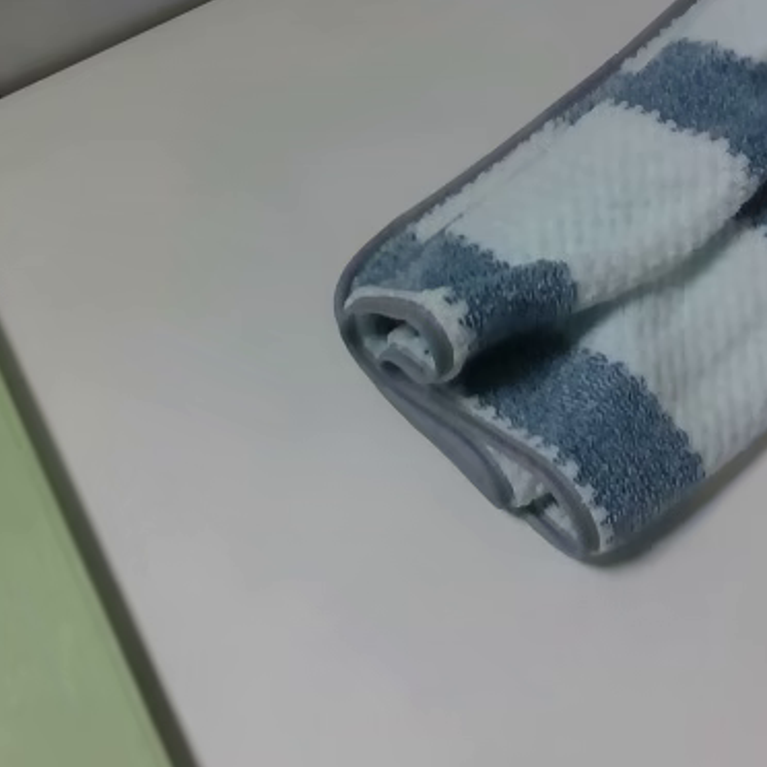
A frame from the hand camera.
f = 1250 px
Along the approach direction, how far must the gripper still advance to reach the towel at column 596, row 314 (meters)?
0.310 m.
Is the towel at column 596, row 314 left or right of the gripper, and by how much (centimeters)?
Right: 5.8 cm.
